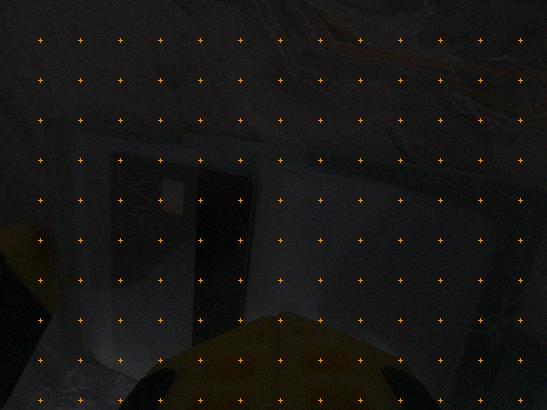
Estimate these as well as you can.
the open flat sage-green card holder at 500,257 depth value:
8.4 cm.
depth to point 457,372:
9.3 cm.
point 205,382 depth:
6.0 cm.
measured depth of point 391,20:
8.4 cm.
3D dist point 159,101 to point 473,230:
10.5 cm.
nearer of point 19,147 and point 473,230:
Point 473,230.
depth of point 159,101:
11.5 cm.
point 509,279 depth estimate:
8.4 cm.
